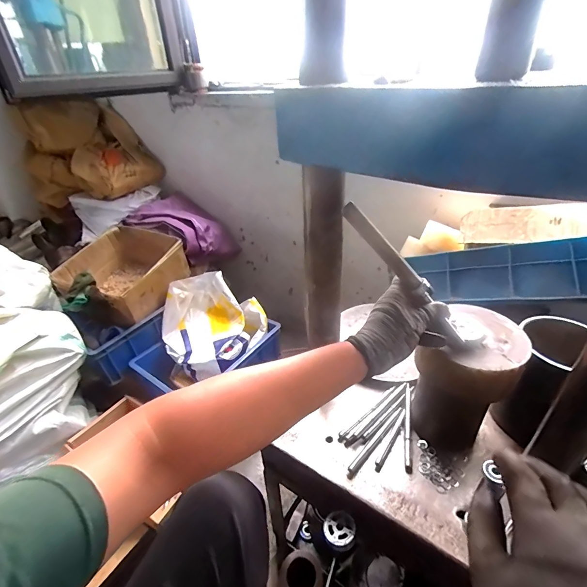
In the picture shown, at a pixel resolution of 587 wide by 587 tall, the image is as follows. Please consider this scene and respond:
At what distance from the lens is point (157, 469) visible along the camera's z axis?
1.029 feet

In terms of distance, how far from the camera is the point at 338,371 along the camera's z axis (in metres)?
0.40

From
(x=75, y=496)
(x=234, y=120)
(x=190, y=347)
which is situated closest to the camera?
(x=75, y=496)

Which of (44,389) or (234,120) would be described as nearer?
(44,389)

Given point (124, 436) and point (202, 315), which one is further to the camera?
point (202, 315)

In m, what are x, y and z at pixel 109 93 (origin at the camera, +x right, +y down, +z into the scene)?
(-0.642, -0.699, 1.191)

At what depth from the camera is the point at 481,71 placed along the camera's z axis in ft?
1.11

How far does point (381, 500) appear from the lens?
0.53 meters

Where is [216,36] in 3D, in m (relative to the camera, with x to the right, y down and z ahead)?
(-0.325, -1.090, 1.445)

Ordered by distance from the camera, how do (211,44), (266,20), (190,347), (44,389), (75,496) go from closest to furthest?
(75,496) → (44,389) → (190,347) → (211,44) → (266,20)

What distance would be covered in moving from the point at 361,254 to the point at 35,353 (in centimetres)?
103.0

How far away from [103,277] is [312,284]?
0.92 meters

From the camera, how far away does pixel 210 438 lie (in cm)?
34.2

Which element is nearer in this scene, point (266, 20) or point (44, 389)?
point (44, 389)

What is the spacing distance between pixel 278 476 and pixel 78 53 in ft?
8.49

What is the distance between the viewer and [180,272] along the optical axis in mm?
1130

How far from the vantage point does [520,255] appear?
2.254 feet

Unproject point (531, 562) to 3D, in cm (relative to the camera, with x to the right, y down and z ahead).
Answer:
(15.7, 17.8, 22.5)

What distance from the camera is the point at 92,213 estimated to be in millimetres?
1446

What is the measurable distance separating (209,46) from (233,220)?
28.05 inches

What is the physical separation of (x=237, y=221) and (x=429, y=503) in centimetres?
120.6

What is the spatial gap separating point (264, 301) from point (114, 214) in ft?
2.41

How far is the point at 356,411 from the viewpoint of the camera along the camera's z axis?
65.0 cm
